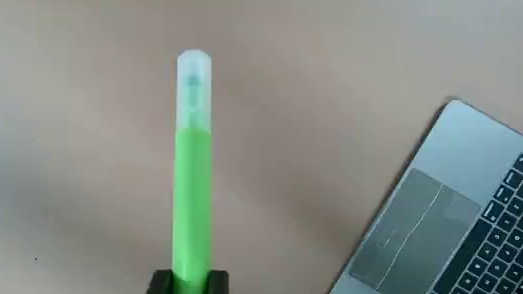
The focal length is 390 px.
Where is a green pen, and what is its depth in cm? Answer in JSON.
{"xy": [192, 170], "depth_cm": 14.6}
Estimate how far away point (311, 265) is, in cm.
43.2
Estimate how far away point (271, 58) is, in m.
0.419
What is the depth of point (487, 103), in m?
0.404
